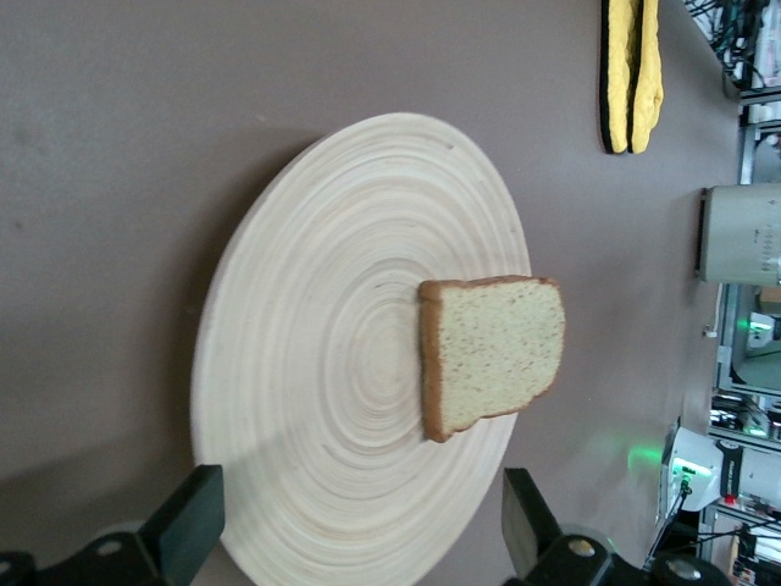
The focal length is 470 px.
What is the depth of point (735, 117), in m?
1.503
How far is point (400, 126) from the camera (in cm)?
25.9
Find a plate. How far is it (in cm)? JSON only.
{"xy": [343, 497], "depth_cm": 28.6}
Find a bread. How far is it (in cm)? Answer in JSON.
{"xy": [492, 332], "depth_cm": 35.5}
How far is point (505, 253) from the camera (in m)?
0.378
